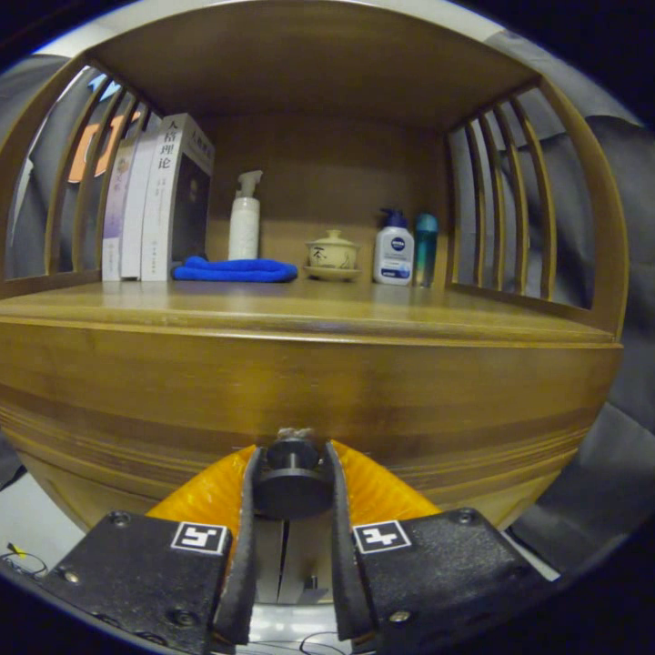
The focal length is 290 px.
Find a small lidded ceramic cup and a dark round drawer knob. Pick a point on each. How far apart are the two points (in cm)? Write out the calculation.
Small lidded ceramic cup: at (332, 253), depth ≈ 39.1 cm
Dark round drawer knob: at (290, 481), depth ≈ 10.2 cm
Offset across the image ≈ 19.9 cm
Depth offset = 39.1 - 10.2 = 28.9 cm
Straight-line distance = √(offset across the image² + depth offset²) = √(19.9² + 28.9²) = 35.1 cm
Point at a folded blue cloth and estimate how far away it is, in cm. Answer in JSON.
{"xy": [235, 268], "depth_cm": 33.3}
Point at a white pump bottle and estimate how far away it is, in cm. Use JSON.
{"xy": [245, 219], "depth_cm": 40.3}
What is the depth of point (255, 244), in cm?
42.3
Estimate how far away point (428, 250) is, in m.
0.436
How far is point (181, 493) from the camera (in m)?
0.088
